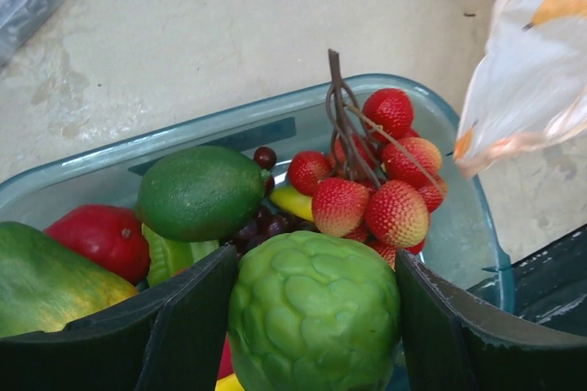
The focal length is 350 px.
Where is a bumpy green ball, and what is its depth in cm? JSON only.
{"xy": [314, 322], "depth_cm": 10.7}
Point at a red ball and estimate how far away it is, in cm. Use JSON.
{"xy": [106, 235], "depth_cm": 24.0}
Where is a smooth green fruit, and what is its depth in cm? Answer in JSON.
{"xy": [200, 191], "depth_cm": 21.6}
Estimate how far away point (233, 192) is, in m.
0.223
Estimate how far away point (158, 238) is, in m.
0.263
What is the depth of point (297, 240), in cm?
13.2
